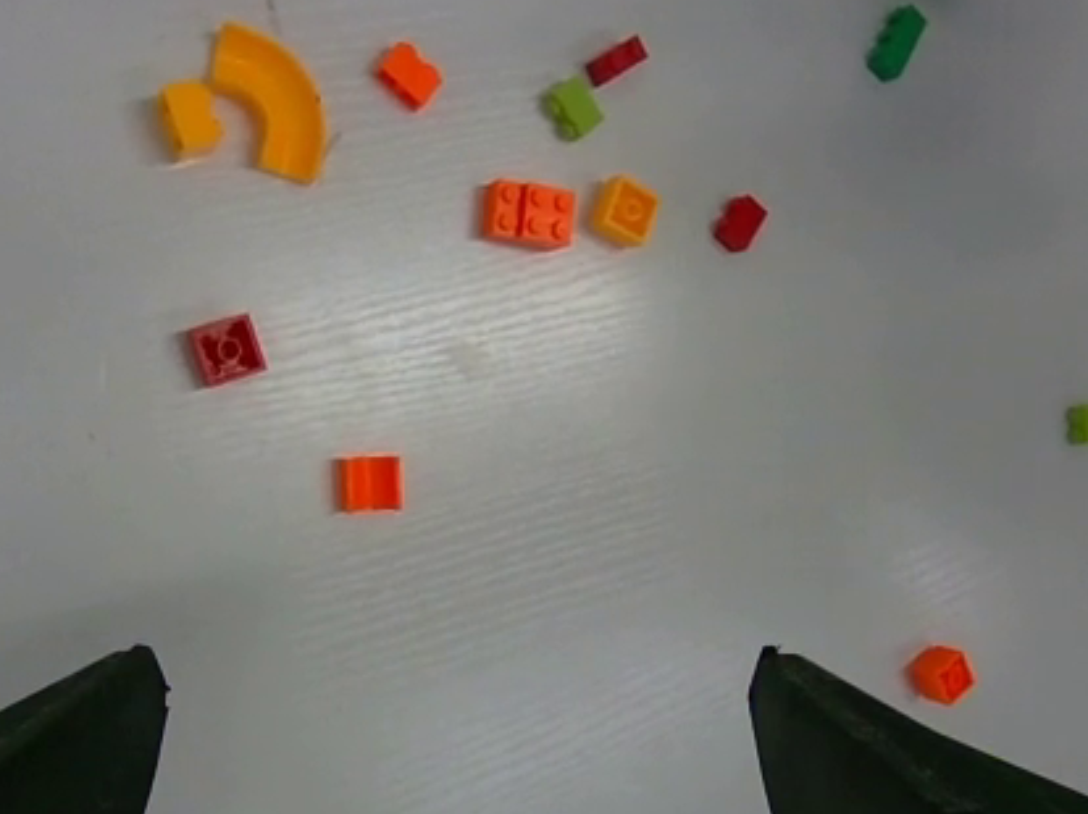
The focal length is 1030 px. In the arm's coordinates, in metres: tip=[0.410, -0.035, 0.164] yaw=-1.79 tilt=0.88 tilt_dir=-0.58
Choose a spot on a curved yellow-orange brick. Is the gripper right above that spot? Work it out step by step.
Curved yellow-orange brick: at (258, 72)
Where the gripper would land: (261, 582)
Offset right in the image ≈ 0.000 m
Offset up in the image ≈ 0.137 m
Image right, in the arm's axes = (cos(yaw), sin(yaw)) = (cos(-1.79), sin(-1.79)) = (-0.217, -0.976)
Image up, in the arm's axes = (-sin(yaw), cos(yaw)) = (0.976, -0.217)
Move = offset right × image right + offset up × image up = 0.000 × (-0.217, -0.976) + 0.137 × (0.976, -0.217) = (0.134, -0.030) m
Goal = tip + move = (0.410, -0.035) + (0.134, -0.030) = (0.544, -0.065) m
Length of the move = √(0.134² + (-0.030)²) = 0.137 m
Lined up (within 0.02 m)? 0.137 ≥ 0.02, so no
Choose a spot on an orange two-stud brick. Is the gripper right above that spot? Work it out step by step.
Orange two-stud brick: at (369, 479)
Where the gripper would land: (261, 582)
Offset right in the image ≈ 0.030 m
Offset up in the image ≈ 0.029 m
Image right, in the arm's axes = (cos(yaw), sin(yaw)) = (cos(-1.79), sin(-1.79)) = (-0.217, -0.976)
Image up, in the arm's axes = (-sin(yaw), cos(yaw)) = (0.976, -0.217)
Move = offset right × image right + offset up × image up = 0.030 × (-0.217, -0.976) + 0.029 × (0.976, -0.217) = (0.022, -0.036) m
Goal = tip + move = (0.410, -0.035) + (0.022, -0.036) = (0.432, -0.071) m
Length of the move = √(0.022² + (-0.036)²) = 0.042 m
Lined up (within 0.02 m)? 0.042 ≥ 0.02, so no
